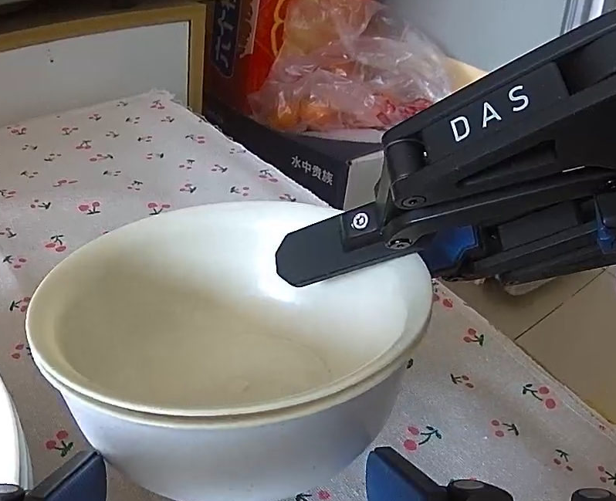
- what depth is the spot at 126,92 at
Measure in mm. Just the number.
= 518
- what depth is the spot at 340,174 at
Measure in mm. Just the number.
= 624
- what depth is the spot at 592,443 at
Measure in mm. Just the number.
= 226
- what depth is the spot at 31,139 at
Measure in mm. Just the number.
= 412
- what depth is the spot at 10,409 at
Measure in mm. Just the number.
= 149
